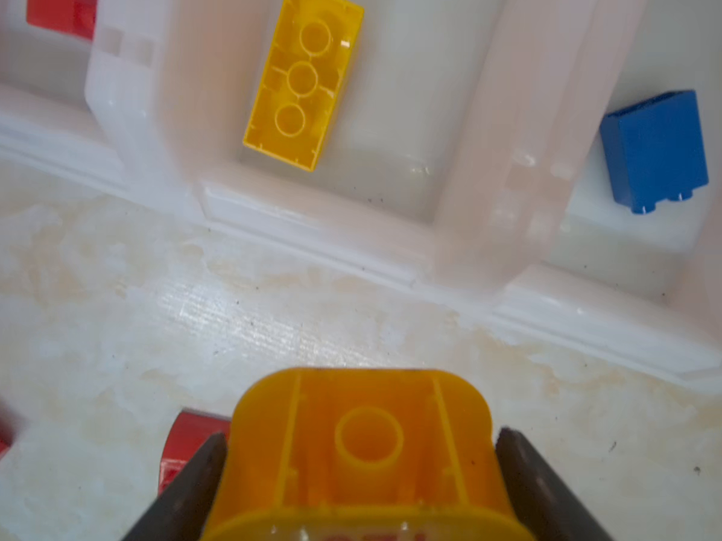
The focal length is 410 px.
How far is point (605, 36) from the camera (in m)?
0.11
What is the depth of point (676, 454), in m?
0.21
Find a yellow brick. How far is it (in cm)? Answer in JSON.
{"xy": [304, 76], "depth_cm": 16.6}
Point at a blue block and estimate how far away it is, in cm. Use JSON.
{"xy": [654, 150], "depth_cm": 16.8}
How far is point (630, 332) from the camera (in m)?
0.16
